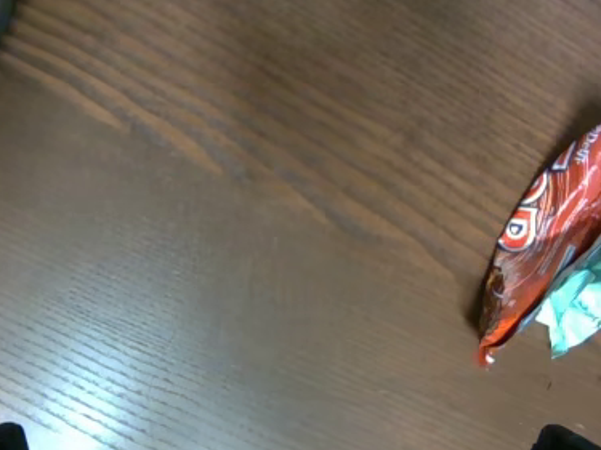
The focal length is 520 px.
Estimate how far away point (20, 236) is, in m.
0.301
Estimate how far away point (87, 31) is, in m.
0.295
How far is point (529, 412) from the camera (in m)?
0.349
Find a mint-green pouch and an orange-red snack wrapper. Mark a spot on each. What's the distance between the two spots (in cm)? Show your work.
Mint-green pouch: at (596, 290), depth ≈ 30.1 cm
Orange-red snack wrapper: at (571, 210), depth ≈ 31.1 cm
Difference in the image plane ≈ 4.9 cm
Depth difference = 31.1 − 30.1 = 1.0 cm
Distance = √(difference in the image plane² + depth difference²) = √(4.9² + 1.0²) = 5.0 cm
